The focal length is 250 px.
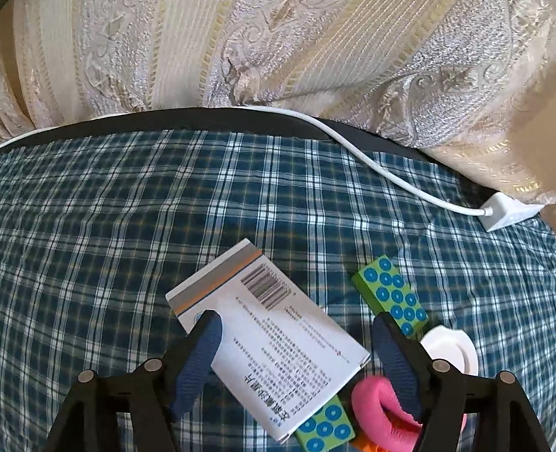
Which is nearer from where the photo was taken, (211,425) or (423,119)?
(211,425)

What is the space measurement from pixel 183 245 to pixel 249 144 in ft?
0.40

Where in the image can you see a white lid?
[455, 344]

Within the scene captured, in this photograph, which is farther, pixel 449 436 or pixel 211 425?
pixel 211 425

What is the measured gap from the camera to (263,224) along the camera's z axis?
0.19m

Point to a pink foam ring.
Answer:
(381, 414)

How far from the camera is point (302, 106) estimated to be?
0.26 meters

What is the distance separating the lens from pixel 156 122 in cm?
24.6

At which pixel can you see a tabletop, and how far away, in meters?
[90,236], 0.165 meters

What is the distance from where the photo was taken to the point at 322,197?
0.694 feet

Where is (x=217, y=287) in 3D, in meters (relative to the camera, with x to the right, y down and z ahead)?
(-0.034, 0.033, 0.133)

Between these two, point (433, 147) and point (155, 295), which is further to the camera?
point (433, 147)

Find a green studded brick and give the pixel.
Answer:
[324, 425]

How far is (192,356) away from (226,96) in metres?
0.26

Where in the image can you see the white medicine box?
(270, 340)

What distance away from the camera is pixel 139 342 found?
13.0cm

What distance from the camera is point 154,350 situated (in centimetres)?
13.0

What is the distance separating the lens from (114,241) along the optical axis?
6.50 inches

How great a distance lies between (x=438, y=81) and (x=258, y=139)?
0.581 feet

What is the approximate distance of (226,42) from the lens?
0.18m

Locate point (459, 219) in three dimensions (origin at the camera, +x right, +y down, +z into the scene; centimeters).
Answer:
(19.5, -1.1, 22.3)

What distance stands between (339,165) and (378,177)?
42 millimetres
